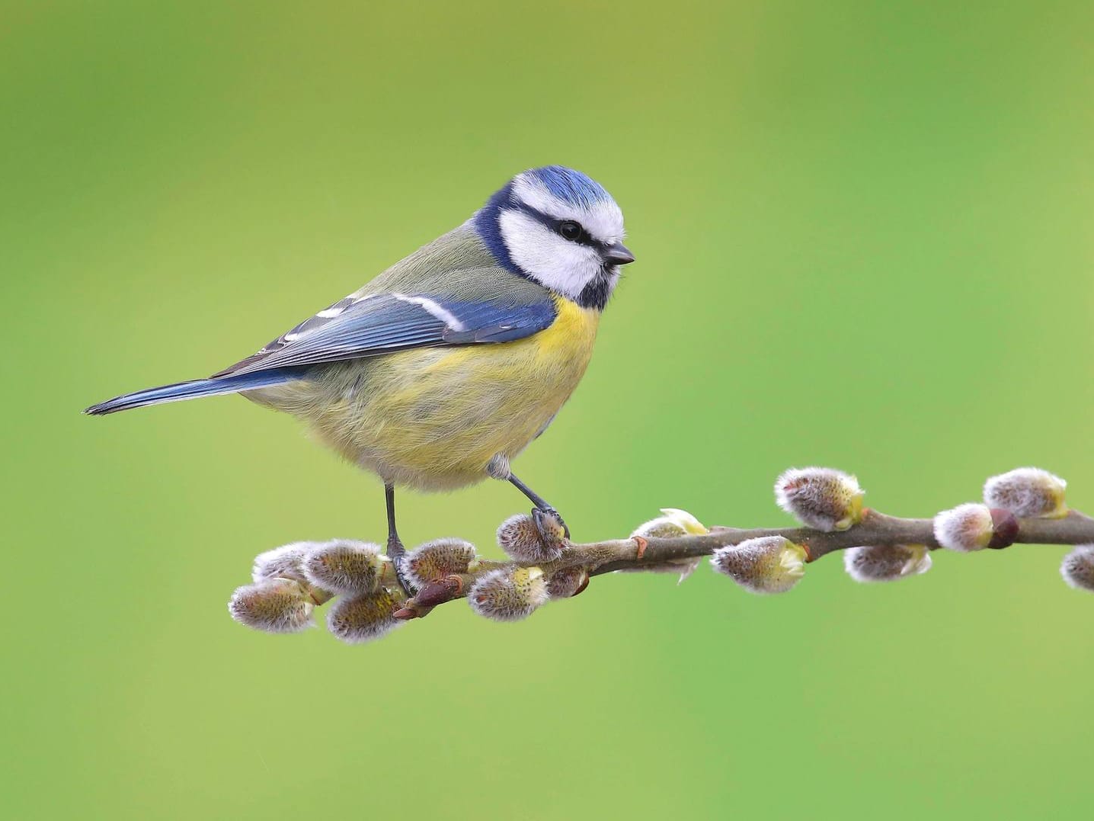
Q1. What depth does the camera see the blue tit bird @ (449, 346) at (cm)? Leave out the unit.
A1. 33.7

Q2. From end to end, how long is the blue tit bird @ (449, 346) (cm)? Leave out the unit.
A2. 10.4

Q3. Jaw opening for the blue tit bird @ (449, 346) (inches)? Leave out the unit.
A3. 2.2

